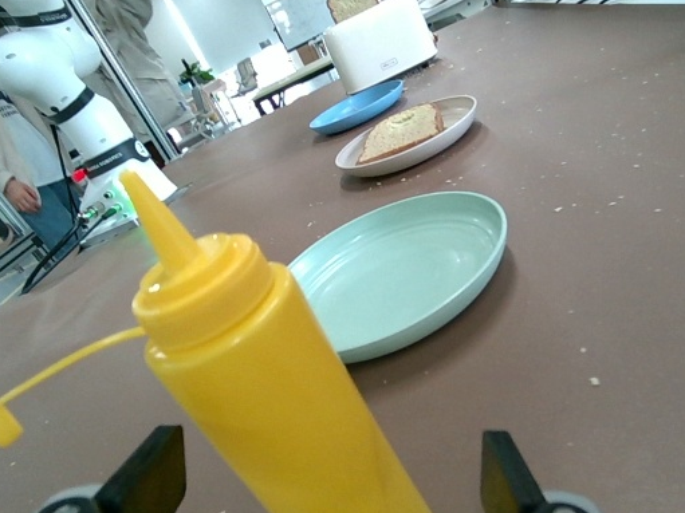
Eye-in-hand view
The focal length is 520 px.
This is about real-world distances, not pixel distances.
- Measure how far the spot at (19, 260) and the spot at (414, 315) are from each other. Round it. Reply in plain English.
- They're about 195cm apart.
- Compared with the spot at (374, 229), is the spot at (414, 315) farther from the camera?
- no
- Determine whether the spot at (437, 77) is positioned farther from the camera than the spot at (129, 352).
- yes
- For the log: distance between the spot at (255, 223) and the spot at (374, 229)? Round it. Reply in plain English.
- Just about 29cm.
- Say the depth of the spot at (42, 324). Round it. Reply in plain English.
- Roughly 75cm from the viewpoint.
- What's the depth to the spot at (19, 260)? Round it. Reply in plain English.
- 188cm.
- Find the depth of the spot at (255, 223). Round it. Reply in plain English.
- Somewhere near 71cm.
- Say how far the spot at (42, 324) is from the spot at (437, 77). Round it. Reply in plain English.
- My estimate is 80cm.
